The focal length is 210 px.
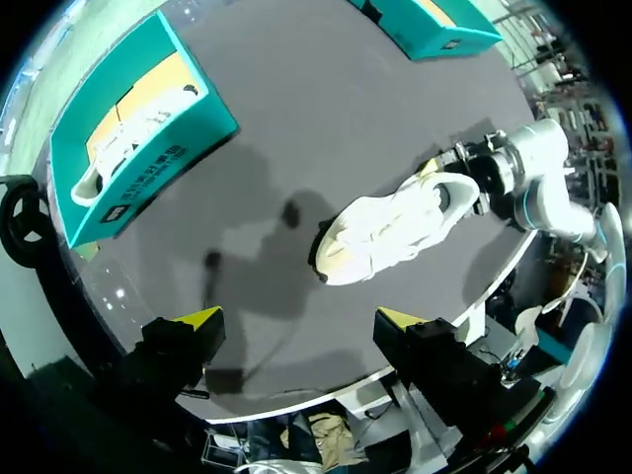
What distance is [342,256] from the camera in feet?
0.954

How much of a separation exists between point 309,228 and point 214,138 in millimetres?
220

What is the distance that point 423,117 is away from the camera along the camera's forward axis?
1.055 feet

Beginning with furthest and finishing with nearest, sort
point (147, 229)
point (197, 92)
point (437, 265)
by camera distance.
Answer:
point (437, 265) > point (147, 229) > point (197, 92)

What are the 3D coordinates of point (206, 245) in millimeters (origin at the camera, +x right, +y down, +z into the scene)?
(-181, 16, 340)

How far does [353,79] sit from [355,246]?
0.999 feet

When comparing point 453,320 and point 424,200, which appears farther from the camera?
point 453,320

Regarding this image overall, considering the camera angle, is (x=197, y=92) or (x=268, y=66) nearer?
(x=197, y=92)

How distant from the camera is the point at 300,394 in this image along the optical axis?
42.8 cm

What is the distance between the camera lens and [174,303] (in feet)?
1.168

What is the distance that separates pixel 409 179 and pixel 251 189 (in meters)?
0.277

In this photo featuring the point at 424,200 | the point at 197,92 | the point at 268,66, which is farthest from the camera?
the point at 268,66

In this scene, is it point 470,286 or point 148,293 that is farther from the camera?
point 470,286

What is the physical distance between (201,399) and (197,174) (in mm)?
617

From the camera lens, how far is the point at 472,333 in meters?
0.735

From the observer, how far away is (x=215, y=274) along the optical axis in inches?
13.81

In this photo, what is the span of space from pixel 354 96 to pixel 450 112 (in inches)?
9.20

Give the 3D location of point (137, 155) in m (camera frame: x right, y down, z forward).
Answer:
(-0.210, -0.099, 0.177)

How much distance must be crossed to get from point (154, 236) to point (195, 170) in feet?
0.509

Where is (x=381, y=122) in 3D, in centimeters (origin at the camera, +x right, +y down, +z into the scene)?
(13.1, -20.4, 32.1)

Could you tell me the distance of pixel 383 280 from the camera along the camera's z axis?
37.8 cm

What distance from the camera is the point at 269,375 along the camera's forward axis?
15.98 inches

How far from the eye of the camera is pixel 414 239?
0.879 ft
